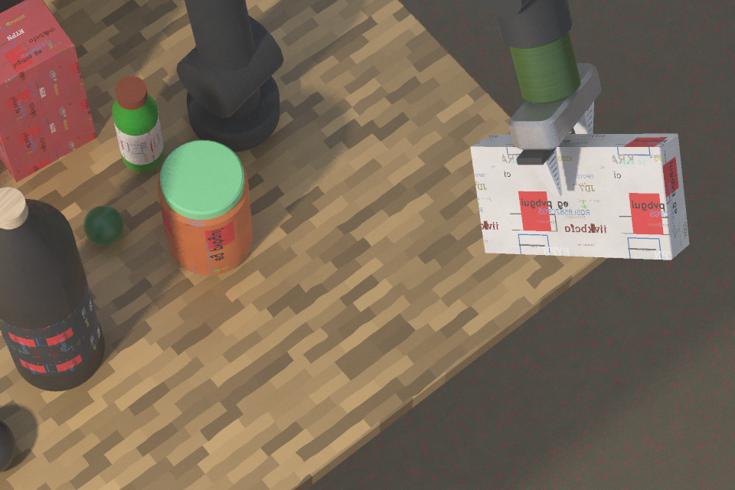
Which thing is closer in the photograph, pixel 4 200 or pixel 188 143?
pixel 4 200

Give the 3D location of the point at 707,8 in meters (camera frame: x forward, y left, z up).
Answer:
(2.758, -0.539, 0.376)

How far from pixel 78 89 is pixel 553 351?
1.036 m

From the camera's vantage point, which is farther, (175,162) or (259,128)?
(259,128)

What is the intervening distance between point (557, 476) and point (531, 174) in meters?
1.114

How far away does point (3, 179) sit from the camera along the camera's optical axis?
1.746 metres

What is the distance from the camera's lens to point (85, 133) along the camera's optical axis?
68.82 inches

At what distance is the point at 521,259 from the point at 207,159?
0.336 m

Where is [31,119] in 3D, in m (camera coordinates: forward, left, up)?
(1.667, 0.322, 0.120)

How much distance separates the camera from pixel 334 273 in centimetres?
171.1

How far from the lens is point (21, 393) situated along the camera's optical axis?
1650 millimetres

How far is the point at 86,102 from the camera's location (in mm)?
1700

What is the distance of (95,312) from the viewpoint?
63.06 inches

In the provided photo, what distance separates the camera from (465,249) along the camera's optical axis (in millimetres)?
1726

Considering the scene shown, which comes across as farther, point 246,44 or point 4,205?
point 246,44

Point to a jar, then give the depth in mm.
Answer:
(206, 207), 1587 mm

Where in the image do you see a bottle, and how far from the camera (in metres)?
[137,125], 1.671 metres

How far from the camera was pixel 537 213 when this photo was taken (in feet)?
4.566

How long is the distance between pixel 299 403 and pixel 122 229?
9.69 inches
